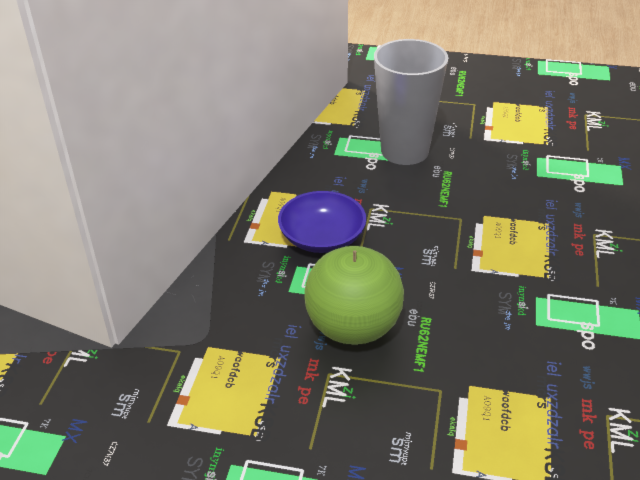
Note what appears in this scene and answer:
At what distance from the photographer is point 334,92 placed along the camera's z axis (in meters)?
0.968

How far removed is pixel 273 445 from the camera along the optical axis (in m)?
0.603

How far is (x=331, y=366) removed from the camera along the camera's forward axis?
2.164ft

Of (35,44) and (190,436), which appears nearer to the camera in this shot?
(35,44)

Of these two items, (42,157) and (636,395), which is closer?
(42,157)

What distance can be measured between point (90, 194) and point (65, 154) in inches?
1.67

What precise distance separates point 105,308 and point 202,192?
14.6 centimetres

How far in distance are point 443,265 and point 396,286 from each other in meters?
0.116

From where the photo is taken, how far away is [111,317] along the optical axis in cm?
65.9

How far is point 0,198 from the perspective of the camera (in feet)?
2.016

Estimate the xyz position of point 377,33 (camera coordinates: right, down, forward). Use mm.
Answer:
(189, -679, 2677)

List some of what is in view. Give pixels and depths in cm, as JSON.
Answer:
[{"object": "bowl", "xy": [321, 221], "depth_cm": 79.2}]

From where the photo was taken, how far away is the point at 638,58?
2.524m

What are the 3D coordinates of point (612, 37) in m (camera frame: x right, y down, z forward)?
(0.945, -0.654, 2.631)

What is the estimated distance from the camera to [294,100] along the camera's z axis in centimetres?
87.0

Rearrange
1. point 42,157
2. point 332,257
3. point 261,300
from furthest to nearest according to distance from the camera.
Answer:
point 261,300 > point 332,257 > point 42,157

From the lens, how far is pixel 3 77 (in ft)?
1.727

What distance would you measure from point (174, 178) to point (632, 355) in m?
0.406
